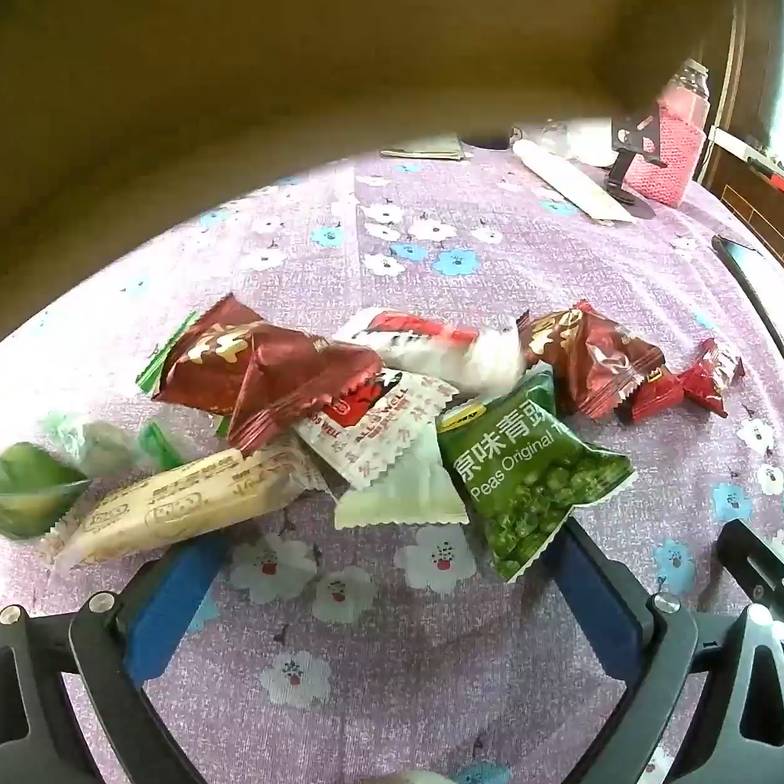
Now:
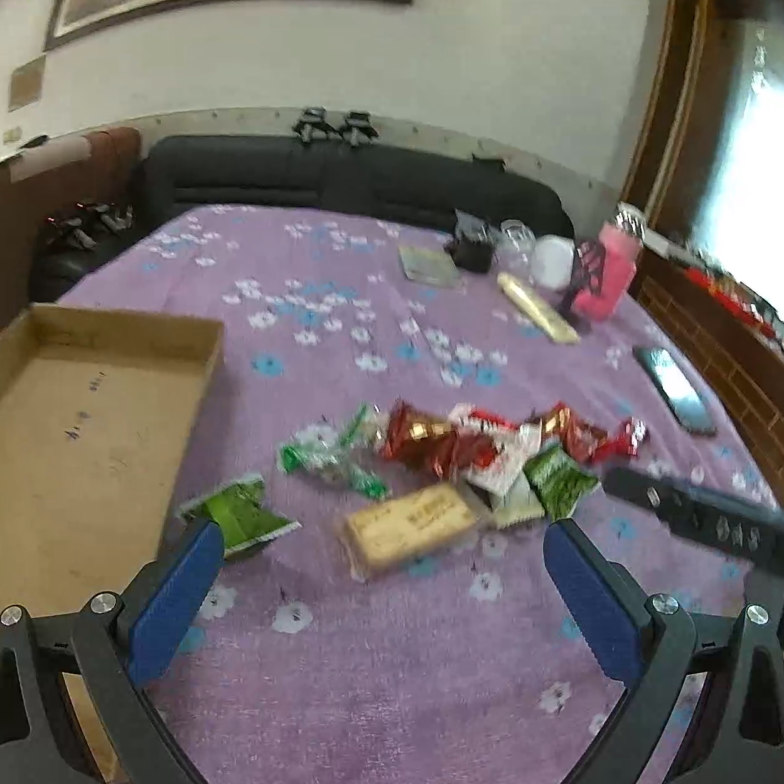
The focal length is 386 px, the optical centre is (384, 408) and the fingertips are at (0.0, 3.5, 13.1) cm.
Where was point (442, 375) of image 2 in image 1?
[367, 262]
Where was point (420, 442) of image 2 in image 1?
[210, 370]
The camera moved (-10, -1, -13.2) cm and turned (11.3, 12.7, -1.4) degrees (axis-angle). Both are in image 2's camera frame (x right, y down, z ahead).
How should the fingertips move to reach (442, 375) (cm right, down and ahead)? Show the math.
Match in image 1: (367, 262)
Lens distortion: small
Without the rotation = (367, 262) rotated by (-11.3, -12.7, 1.4) degrees = (285, 340)
Shift in x = 285 - 442 = -157 px
Pixels from centre = 285 - 384 = -99 px
Depth = (focal length * move right - pixels from centre * move ahead) / shift = (386 * (-10) - (-99) * (-13.2)) / (-157) = (-3860 - 1306.8) / (-157) = -5166.8 / (-157) = 32.9 cm
Right of the camera = (x - centre x) * depth / focal length = (442 - 384) * 32.9 / 386 = 4.9 cm
Down from the camera = (y - centre y) * depth / focal length = (375 - 408) * 32.9 / 386 = -2.8 cm
From the fingertips = (right, down, depth) - fingertips = (4.9, -2.8, 32.9) - (0.0, 3.5, 13.1) = (4.9, -6.3, 19.8) cm
Is that point where the fingertips would close? no
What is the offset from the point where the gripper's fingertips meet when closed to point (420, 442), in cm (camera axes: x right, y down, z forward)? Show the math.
Match in image 1: (210, 370)
Lens distortion: small
Without the rotation = (210, 370) rotated by (-11.3, -12.7, 1.4) degrees = (94, 441)
Shift in x = 94 - 420 = -326 px
Pixels from centre = 94 - 384 = -290 px
Depth = (focal length * move right - pixels from centre * move ahead) / shift = (386 * (-10) - (-290) * (-13.2)) / (-326) = (-3860 - 3828) / (-326) = -7688 / (-326) = 23.6 cm
Right of the camera = (x - centre x) * depth / focal length = (420 - 384) * 23.6 / 386 = 2.2 cm
Down from the camera = (y - centre y) * depth / focal length = (442 - 408) * 23.6 / 386 = 2.1 cm
From the fingertips = (right, down, depth) - fingertips = (2.2, 2.1, 23.6) - (0.0, 3.5, 13.1) = (2.2, -1.4, 10.5) cm
Is that point where the fingertips would close? no
